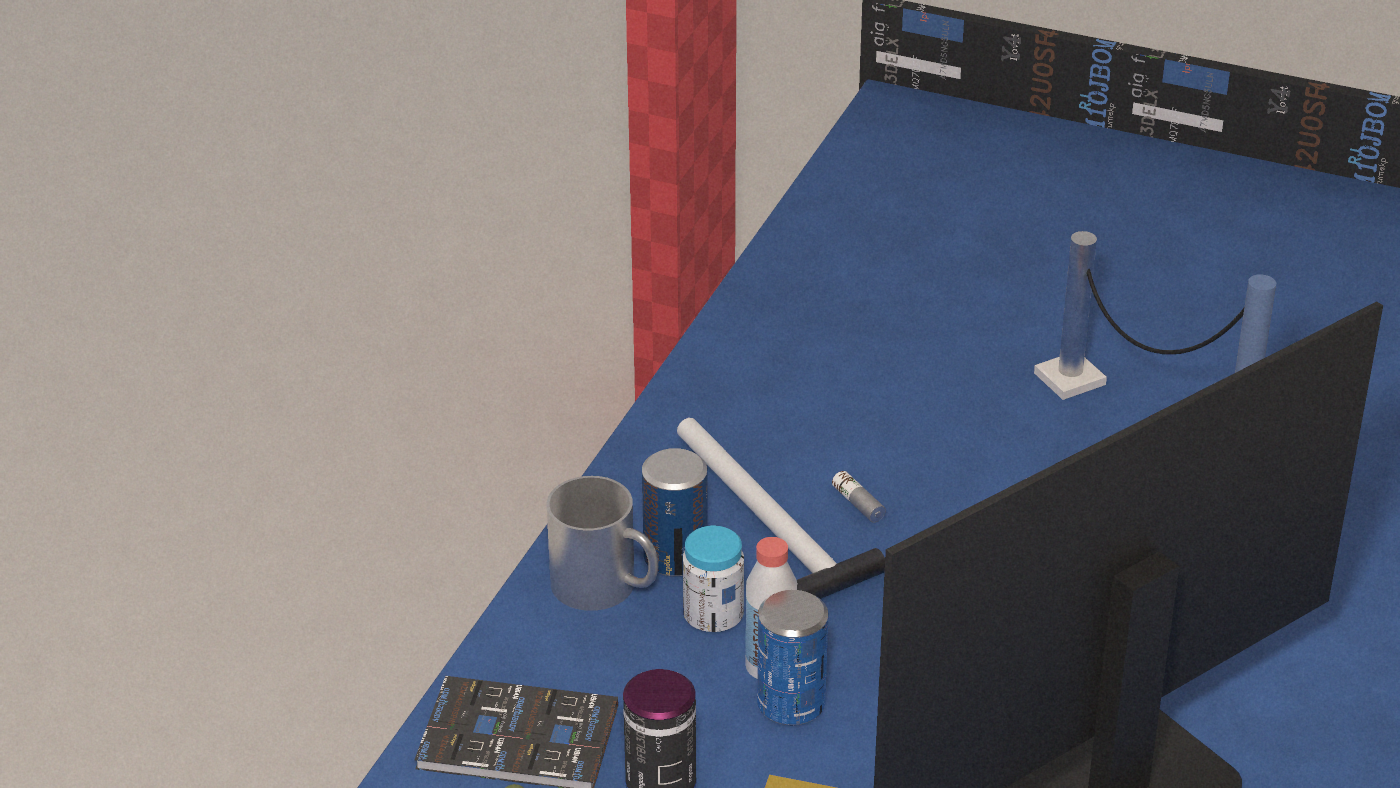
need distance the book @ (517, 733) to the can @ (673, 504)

0.29 m

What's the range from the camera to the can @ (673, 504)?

2.67 m

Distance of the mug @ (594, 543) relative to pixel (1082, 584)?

0.56 m

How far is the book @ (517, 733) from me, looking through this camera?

2.53 m

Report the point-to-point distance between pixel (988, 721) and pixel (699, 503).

0.49 m

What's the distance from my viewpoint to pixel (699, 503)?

2.68 m

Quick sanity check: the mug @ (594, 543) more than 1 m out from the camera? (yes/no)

Yes

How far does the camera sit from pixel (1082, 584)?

2.28 m

